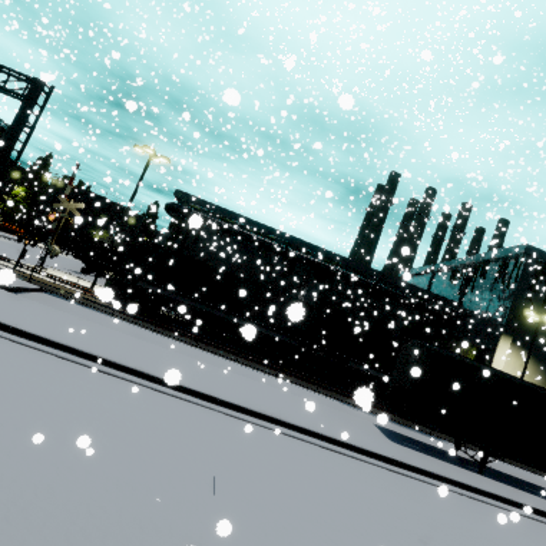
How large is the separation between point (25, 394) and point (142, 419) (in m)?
2.17

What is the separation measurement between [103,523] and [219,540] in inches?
56.6

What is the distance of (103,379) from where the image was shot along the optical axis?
1155 centimetres

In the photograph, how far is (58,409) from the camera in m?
8.49

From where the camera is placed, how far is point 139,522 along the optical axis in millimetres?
5725

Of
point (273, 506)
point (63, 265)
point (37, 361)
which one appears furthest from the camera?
point (63, 265)

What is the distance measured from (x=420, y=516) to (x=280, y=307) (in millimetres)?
18657

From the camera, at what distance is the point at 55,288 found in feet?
75.4

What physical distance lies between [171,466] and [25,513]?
112 inches

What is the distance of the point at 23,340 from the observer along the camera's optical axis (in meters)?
12.1

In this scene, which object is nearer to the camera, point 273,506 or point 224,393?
point 273,506

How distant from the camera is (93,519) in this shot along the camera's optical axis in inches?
215

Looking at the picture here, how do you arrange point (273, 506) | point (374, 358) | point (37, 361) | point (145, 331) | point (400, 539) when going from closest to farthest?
point (273, 506), point (400, 539), point (37, 361), point (145, 331), point (374, 358)

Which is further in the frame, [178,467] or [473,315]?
[473,315]

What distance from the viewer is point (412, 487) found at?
11.8m

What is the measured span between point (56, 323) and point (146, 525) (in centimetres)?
1065

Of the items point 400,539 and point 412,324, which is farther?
point 412,324

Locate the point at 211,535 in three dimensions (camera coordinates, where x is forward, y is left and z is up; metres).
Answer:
(5.99, 0.75, -3.34)

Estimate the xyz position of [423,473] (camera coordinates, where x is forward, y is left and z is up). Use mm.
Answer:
(13327, -4507, -5946)

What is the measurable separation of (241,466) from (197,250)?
37993 millimetres

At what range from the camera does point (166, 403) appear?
37.5ft

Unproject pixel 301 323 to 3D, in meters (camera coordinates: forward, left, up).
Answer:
(27.96, -1.89, -3.08)

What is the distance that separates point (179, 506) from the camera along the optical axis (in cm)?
647
